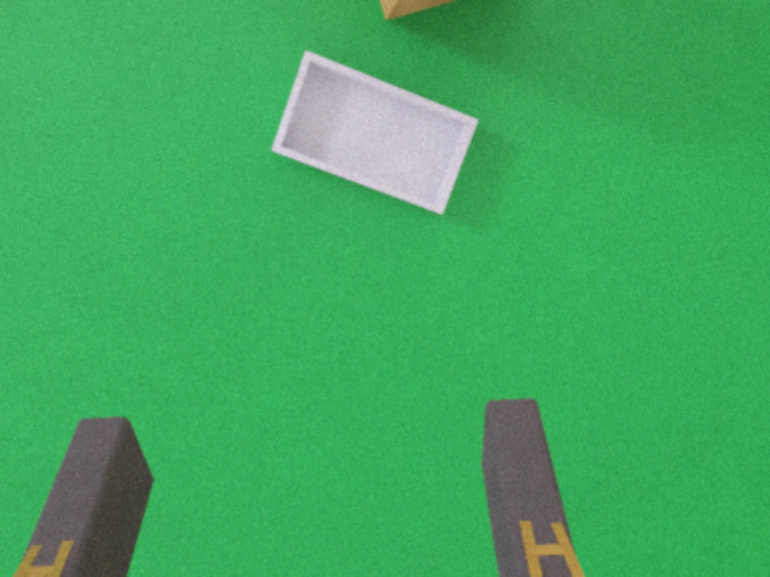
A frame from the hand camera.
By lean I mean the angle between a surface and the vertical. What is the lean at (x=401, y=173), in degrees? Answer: 90
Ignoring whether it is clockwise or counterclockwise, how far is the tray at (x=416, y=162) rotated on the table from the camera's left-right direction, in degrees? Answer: 21
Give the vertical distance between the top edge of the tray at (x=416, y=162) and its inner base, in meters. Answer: 0.009
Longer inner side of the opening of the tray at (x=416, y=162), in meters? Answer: 0.062
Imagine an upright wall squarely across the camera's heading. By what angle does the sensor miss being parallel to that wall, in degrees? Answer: 78
